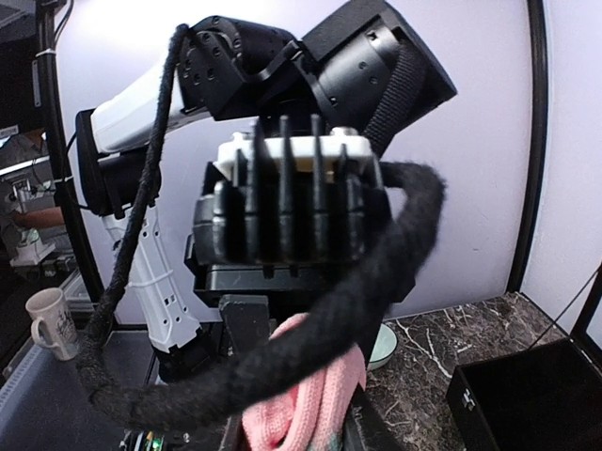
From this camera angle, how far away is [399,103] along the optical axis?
0.123 metres

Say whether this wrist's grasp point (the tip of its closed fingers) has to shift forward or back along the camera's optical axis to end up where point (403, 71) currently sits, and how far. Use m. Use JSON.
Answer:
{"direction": "forward", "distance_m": 0.027}

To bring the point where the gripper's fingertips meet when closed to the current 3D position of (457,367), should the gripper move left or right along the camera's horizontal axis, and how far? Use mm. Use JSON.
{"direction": "right", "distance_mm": 245}

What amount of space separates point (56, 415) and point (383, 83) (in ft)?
2.193

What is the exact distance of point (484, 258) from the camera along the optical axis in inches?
26.69

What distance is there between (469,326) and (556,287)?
245 mm

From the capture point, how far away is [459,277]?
2.237ft

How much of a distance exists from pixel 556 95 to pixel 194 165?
0.777 m

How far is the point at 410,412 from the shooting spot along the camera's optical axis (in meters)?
0.067

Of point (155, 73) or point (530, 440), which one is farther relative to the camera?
point (530, 440)

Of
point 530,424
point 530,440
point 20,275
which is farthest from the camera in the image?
point 20,275

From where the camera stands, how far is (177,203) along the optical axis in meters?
0.582

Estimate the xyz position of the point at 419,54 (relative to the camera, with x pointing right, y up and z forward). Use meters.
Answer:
(0.055, 0.074, 0.118)

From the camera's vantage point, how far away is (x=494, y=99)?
1.818ft

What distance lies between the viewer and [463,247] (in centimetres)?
66.0

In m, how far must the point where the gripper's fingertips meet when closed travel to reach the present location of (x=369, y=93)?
0.128

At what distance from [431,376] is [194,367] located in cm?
39.1

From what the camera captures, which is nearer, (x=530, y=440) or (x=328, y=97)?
(x=328, y=97)

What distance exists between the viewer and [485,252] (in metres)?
0.673

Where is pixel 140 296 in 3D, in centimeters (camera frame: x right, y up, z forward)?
(-19.9, -9.2, 38.5)

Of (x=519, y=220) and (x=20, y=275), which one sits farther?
(x=20, y=275)

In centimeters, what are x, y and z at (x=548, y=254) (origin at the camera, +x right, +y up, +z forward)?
(60.1, -6.5, 58.7)

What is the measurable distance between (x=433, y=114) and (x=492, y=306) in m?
0.451

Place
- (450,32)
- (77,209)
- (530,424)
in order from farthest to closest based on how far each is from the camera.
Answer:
(77,209) > (450,32) > (530,424)

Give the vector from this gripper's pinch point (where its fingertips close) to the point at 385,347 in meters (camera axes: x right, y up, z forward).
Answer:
(0.157, -0.152, 0.409)

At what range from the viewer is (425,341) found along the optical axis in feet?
1.861

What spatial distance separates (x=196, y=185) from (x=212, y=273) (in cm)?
48.1
